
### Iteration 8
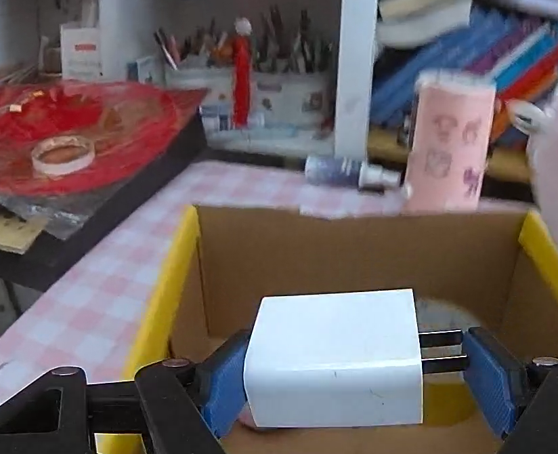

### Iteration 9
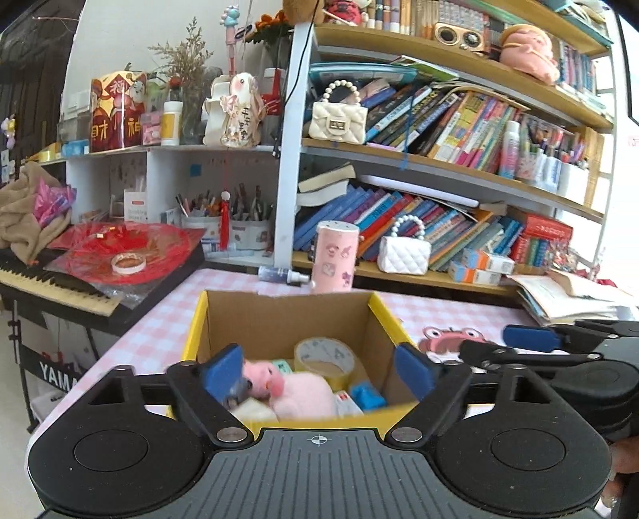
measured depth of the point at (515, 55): 461 mm
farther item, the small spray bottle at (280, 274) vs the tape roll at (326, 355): The small spray bottle
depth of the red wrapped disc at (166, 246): 640 mm
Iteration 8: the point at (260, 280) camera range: 356 mm
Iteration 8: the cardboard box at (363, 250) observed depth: 340 mm
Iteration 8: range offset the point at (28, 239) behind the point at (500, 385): 393 mm
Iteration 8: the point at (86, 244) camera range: 493 mm
